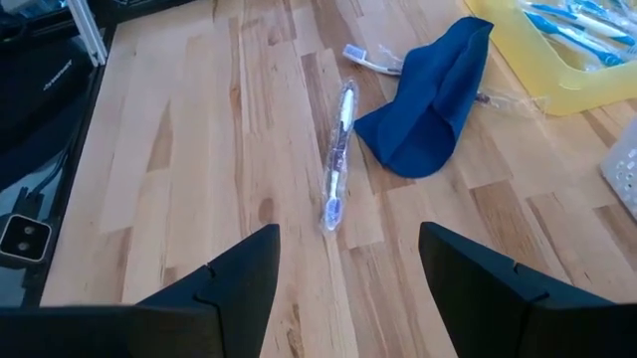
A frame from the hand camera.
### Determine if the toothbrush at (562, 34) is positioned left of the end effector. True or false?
False

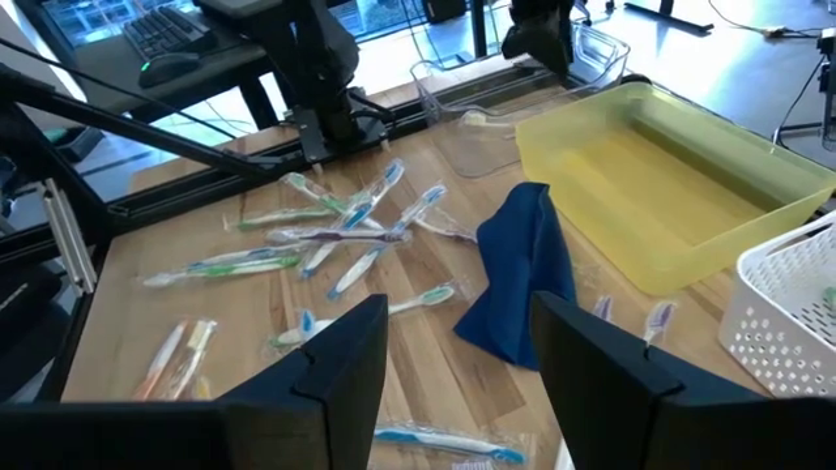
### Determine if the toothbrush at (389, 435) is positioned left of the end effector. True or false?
True

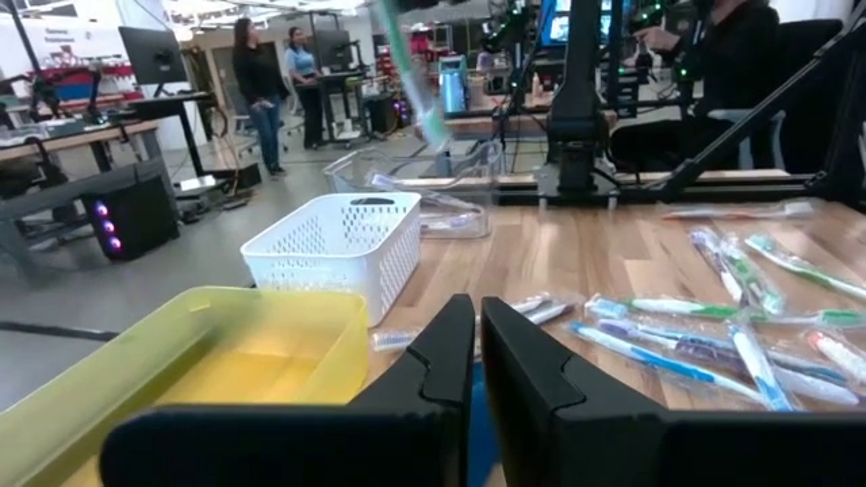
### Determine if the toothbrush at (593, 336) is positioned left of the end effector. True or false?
False

